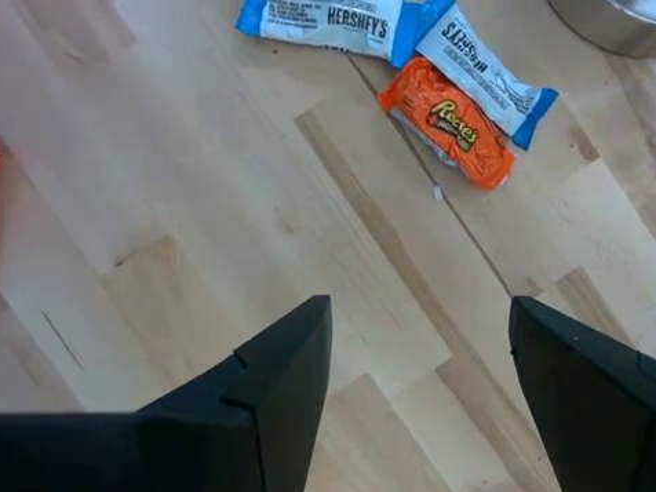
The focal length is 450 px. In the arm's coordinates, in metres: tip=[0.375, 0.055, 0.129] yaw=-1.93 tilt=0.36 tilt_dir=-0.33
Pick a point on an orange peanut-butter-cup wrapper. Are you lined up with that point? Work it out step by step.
Orange peanut-butter-cup wrapper: pixel (451, 127)
Going straight down, the gripper lands at: (412, 280)
Gap right in the picture ≈ 0.019 m
Gap up in the picture ≈ 0.079 m
Picture right, in the arm's axes = (cos(yaw), sin(yaw)) = (cos(-1.93), sin(-1.93)) = (-0.352, -0.936)
Picture up, in the arm's axes = (-sin(yaw), cos(yaw)) = (0.936, -0.352)
Move = gap right × picture right + gap up × picture up = 0.019 × (-0.352, -0.936) + 0.079 × (0.936, -0.352) = (0.067, -0.046) m
Target = tip + move = (0.375, 0.055) + (0.067, -0.046) = (0.442, 0.009) m
Length of the move = √(0.067² + (-0.046)²) = 0.081 m
Lined up (within 0.02 m)? 0.081 ≥ 0.02, so no
